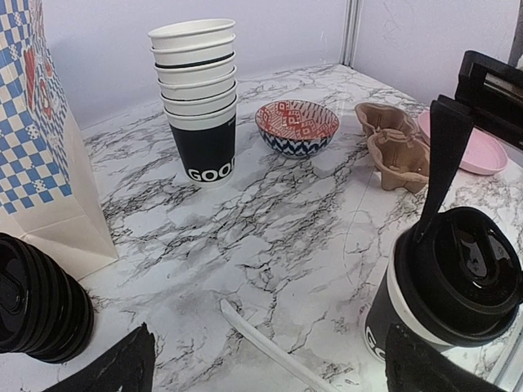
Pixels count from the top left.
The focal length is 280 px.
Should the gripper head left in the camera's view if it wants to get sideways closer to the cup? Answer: Yes
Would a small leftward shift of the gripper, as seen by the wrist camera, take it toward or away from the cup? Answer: Toward
